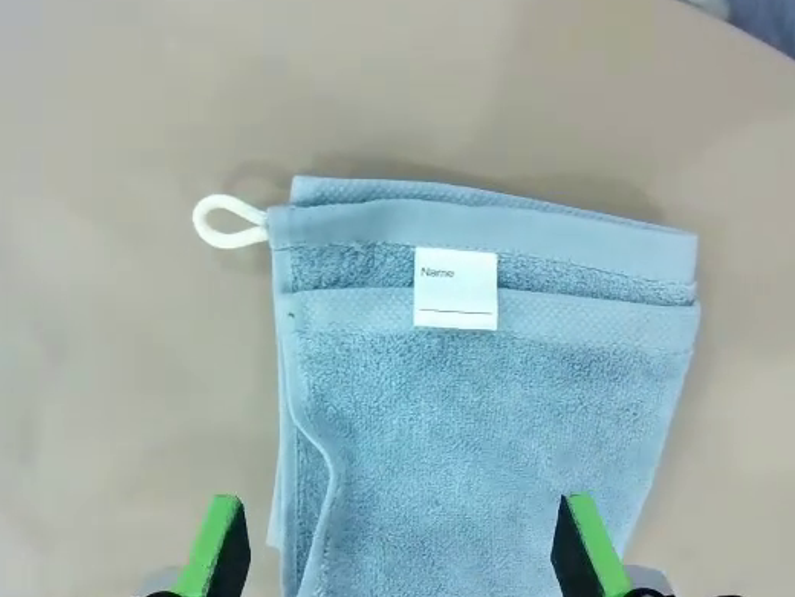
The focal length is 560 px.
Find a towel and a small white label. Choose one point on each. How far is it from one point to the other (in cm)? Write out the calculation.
Towel: at (434, 444), depth ≈ 22.1 cm
Small white label: at (454, 283), depth ≈ 20.2 cm
Gap across the image ≈ 6.2 cm
Depth gap = 22.1 − 20.2 = 1.9 cm
Straight-line distance = √(gap across the image² + depth gap²) = √(6.2² + 1.9²) = 6.5 cm
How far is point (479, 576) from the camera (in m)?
0.236
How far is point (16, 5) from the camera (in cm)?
19.1
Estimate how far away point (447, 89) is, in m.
0.199
